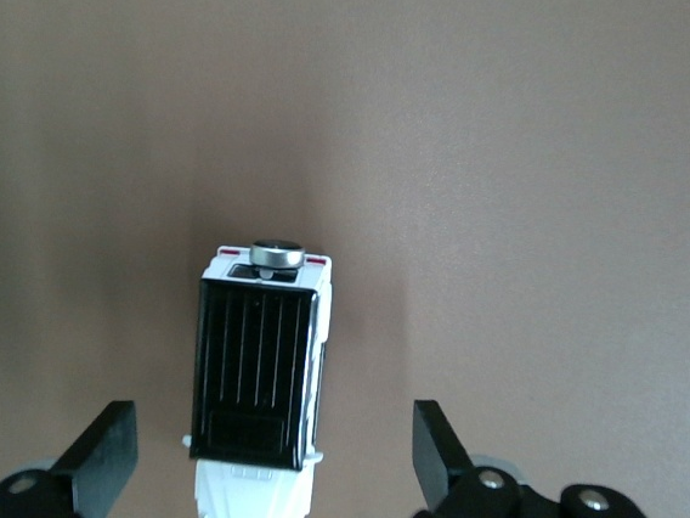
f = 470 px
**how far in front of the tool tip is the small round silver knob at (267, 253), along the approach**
15 millimetres

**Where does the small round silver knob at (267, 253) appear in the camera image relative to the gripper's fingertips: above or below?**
above

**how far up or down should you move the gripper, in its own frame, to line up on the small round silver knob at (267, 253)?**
53 millimetres up

